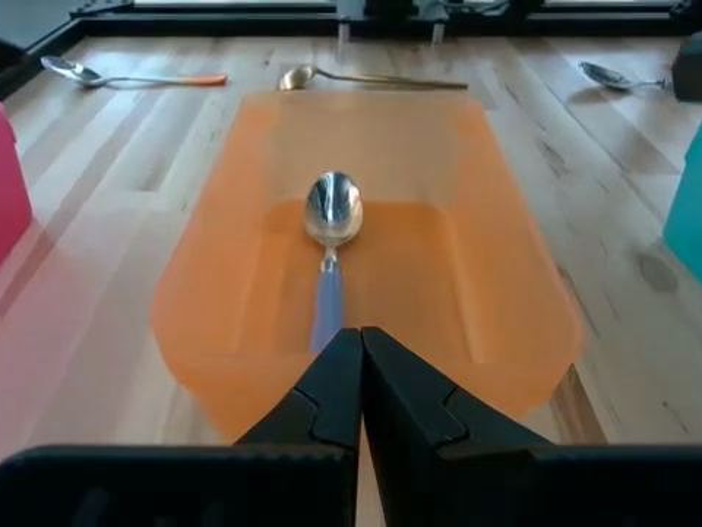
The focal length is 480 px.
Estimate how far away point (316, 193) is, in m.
0.275
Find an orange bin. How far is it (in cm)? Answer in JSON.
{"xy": [492, 191], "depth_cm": 21.5}
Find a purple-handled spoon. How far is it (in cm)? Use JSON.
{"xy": [332, 220], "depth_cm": 26.3}
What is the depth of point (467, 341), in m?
0.216
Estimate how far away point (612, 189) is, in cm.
30.9
